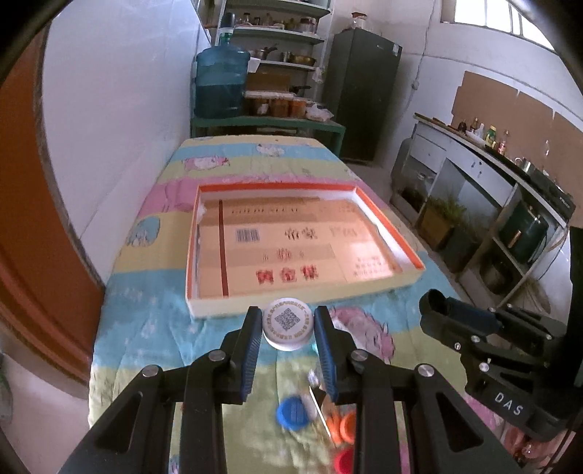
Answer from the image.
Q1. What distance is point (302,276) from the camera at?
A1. That's 0.271 meters.

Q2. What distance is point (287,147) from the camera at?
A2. That's 0.651 meters.

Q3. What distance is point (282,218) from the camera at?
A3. That's 0.349 meters.

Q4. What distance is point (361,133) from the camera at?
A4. That's 1.992 meters.

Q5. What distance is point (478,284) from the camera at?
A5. That's 0.928 meters.

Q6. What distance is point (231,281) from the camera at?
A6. That's 0.249 meters.

